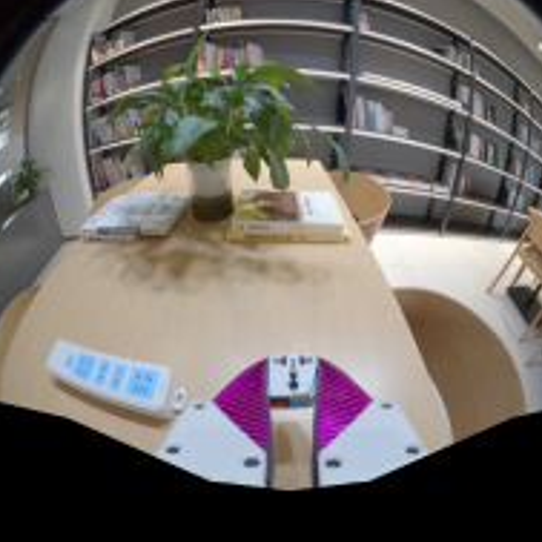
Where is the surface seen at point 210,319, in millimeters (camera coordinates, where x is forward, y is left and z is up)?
(322, 80, -64)

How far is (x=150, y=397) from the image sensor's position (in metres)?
0.199

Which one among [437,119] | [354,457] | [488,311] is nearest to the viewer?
[354,457]

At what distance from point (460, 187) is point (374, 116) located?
1.101 meters

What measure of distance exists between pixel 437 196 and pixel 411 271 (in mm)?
778

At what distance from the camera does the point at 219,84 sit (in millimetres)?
1496

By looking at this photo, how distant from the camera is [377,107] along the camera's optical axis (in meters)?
1.454

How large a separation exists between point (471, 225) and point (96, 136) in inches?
156.80

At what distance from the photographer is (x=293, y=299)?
0.351 metres

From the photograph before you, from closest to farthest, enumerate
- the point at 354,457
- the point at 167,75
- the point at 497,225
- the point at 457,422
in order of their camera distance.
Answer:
the point at 354,457
the point at 457,422
the point at 167,75
the point at 497,225

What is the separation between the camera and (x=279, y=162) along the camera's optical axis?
38.6cm

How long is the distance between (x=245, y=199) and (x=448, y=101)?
1.974 meters

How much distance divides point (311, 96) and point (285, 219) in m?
1.718

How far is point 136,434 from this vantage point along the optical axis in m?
0.189

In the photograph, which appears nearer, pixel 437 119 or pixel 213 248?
pixel 213 248

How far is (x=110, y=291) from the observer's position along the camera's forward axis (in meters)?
0.358

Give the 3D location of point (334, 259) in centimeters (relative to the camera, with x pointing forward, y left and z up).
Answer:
(42.3, -10.8, 2.0)

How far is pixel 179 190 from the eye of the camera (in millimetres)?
695

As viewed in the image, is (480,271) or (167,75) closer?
(167,75)

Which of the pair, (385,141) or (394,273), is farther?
(385,141)

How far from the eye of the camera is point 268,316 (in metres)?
0.326

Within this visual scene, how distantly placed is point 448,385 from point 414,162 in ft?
7.190

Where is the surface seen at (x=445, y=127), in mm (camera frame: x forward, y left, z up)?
(1569, -1567, 1307)
